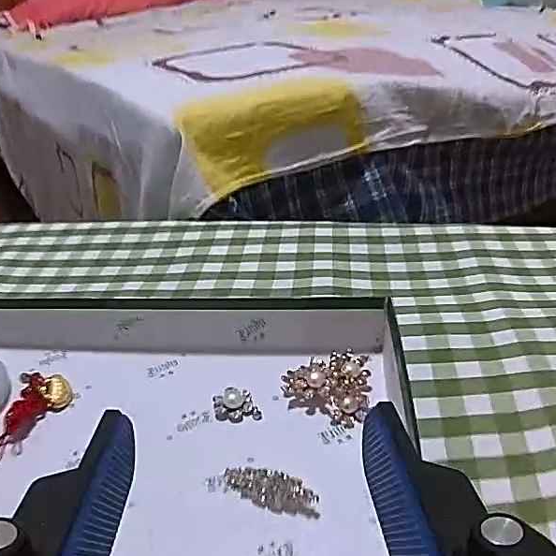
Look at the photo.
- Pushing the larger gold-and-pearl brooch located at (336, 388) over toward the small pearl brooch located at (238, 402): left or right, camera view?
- left
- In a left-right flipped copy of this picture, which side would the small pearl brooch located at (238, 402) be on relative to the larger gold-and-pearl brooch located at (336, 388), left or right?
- right
